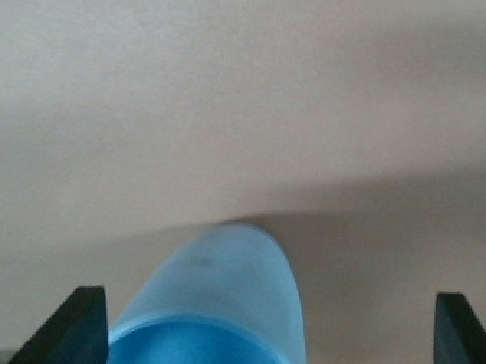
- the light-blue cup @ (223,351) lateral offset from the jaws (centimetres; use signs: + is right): -2.9
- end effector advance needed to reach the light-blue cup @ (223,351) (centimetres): 9.2
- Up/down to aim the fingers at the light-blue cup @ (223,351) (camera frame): down
